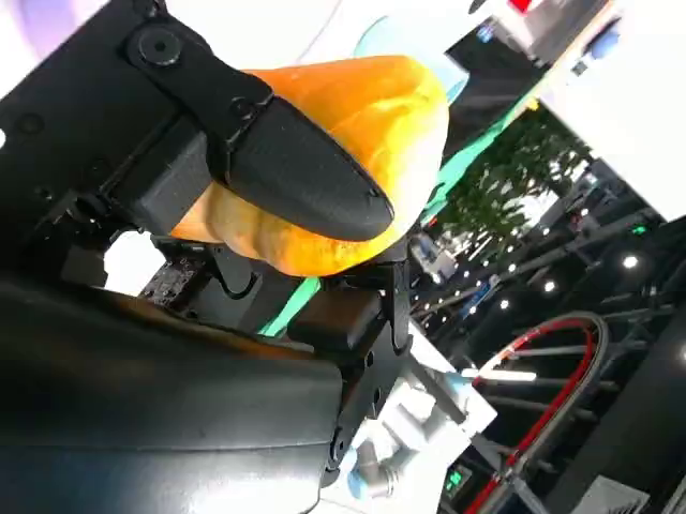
Point 470,468 is more remote from the camera than point 645,175 by 8.5 feet.
Of point 598,119 and point 562,248, nearest the camera position is point 598,119.
Taking depth into account, point 470,468 and point 645,175 are 12.5 feet apart.
Point 607,226 appears at a camera distance of 15.4 feet.
The distance from the camera to point 426,319 is 19.6 feet.
From where the picture was taken, point 334,26 is about 0.9 feet away.
